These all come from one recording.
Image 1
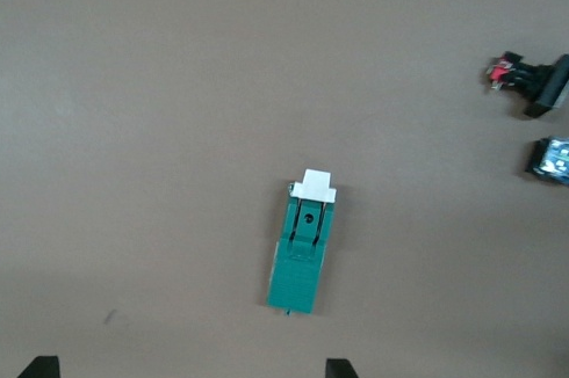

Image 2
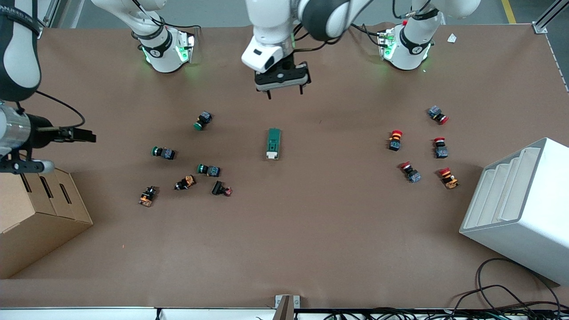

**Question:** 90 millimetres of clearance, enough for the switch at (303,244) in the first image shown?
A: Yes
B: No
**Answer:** A

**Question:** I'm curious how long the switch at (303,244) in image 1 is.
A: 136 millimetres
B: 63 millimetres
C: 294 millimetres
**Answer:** A

